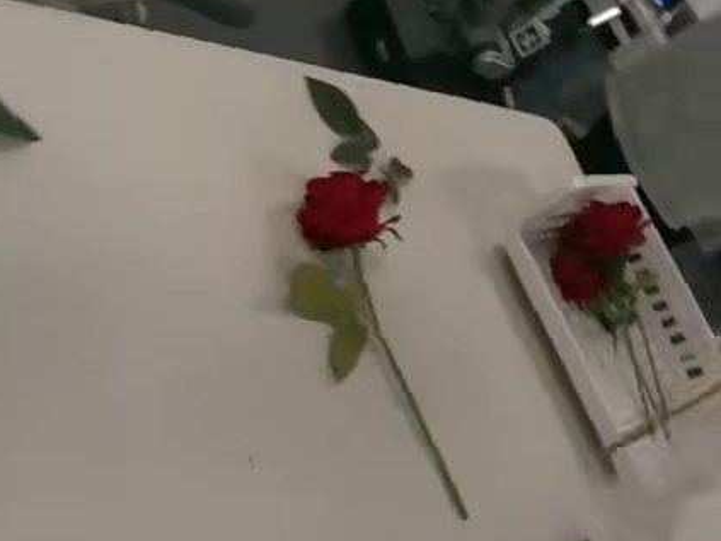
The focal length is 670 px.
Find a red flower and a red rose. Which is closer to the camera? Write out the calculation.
Red flower: pixel (599, 232), depth ~ 82.1 cm
Red rose: pixel (334, 209), depth ~ 54.6 cm
Compare the depths: 54.6 < 82.1
Answer: red rose
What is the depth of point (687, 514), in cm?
86.6
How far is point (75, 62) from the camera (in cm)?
48.1
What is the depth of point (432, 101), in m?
0.87
